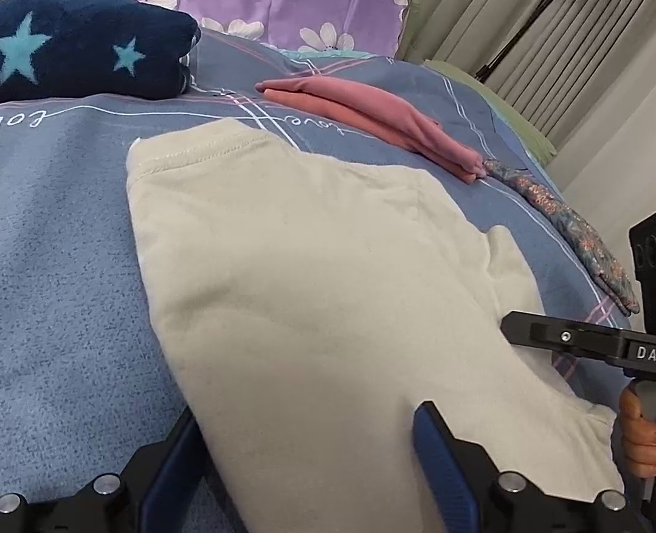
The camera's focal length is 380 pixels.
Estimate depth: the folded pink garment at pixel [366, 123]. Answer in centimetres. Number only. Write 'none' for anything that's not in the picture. 39.0
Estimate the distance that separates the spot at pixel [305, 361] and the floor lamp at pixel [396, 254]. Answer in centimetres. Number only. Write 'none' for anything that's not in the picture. none
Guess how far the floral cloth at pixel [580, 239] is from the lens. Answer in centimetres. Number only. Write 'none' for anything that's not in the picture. 40.6
